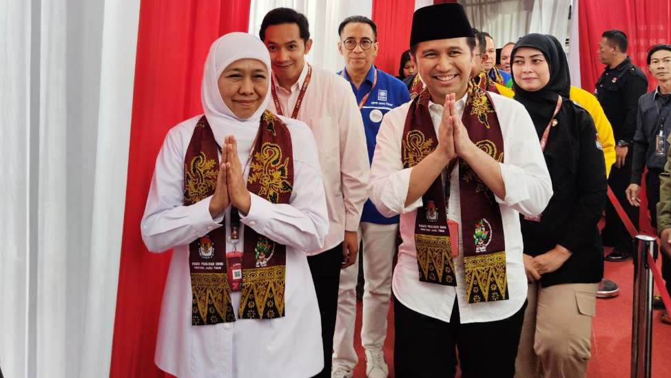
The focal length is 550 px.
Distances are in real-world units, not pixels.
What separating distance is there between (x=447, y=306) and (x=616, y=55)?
4577 mm

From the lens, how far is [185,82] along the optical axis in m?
2.05

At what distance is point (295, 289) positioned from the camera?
63.7 inches

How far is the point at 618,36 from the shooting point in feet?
16.9

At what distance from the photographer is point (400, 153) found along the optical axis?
1776 millimetres

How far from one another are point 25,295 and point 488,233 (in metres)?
1.33

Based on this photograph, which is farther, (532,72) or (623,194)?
(623,194)

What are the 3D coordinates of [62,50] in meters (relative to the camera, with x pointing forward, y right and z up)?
(1.60, -0.79, 0.40)

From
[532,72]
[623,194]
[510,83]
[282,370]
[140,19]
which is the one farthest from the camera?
[623,194]

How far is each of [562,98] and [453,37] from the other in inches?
30.7

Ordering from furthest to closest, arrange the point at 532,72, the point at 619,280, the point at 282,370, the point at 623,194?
the point at 623,194 > the point at 619,280 > the point at 532,72 > the point at 282,370

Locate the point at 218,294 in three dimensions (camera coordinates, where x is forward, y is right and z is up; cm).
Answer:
(153, -33, -29)

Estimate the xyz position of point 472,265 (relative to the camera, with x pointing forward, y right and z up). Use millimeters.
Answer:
(1619, 407, -228)

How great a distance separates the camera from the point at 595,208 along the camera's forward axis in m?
2.11

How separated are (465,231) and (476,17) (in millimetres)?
7220

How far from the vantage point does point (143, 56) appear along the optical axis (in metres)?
1.86

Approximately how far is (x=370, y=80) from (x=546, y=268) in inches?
59.1

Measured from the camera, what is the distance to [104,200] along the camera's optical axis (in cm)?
171

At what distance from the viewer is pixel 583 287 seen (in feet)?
7.03

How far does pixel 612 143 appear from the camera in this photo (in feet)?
8.33

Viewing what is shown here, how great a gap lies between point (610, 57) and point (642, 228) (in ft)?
7.52

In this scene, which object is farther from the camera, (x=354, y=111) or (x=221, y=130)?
(x=354, y=111)

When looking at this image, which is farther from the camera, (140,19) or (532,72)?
(532,72)
